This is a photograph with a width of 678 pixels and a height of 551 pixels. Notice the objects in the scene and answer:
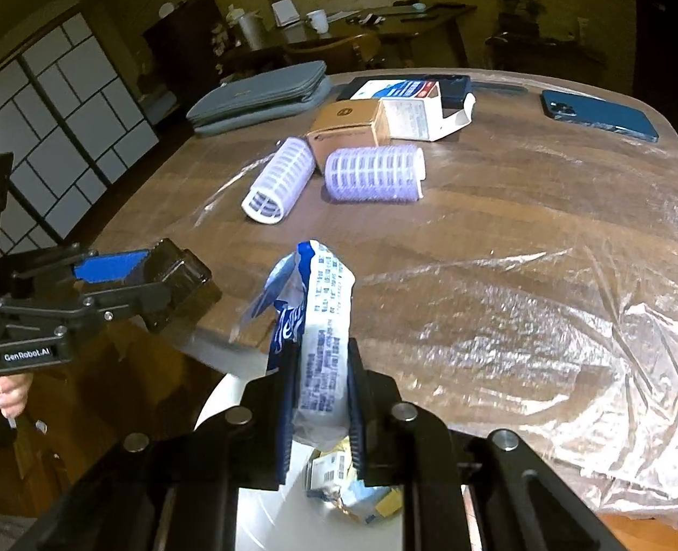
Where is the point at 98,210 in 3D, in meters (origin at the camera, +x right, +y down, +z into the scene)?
(-2.232, -0.602, 2.481)

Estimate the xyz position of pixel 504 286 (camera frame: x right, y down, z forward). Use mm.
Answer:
(98, 7, 180)

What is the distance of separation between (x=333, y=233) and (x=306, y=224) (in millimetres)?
27

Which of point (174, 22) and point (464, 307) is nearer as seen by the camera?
point (464, 307)

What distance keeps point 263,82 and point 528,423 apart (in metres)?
0.493

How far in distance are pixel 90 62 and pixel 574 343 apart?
352.3 cm

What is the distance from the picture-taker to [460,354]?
16.4 cm

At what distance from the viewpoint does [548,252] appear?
18.5 cm

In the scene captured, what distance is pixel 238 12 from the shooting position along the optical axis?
1.873m

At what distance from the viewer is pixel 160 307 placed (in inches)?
6.72

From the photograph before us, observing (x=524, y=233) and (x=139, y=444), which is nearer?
(x=139, y=444)

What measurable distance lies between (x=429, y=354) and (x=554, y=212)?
14.1 cm

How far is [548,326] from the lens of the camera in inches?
6.19

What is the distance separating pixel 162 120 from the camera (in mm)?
2972

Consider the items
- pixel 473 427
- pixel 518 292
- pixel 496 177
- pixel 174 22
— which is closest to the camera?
pixel 473 427

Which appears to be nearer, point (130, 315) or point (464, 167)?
point (130, 315)

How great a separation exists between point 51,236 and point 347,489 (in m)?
3.244

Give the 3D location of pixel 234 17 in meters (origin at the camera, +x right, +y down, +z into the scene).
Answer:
(-0.775, -1.974, 1.893)

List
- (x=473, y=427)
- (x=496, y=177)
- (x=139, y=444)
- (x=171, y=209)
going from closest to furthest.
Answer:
1. (x=139, y=444)
2. (x=473, y=427)
3. (x=496, y=177)
4. (x=171, y=209)

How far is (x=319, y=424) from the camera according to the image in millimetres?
92

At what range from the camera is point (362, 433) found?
0.076 m

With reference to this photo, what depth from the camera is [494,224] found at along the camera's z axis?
0.689 feet

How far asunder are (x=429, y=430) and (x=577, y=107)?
382 millimetres
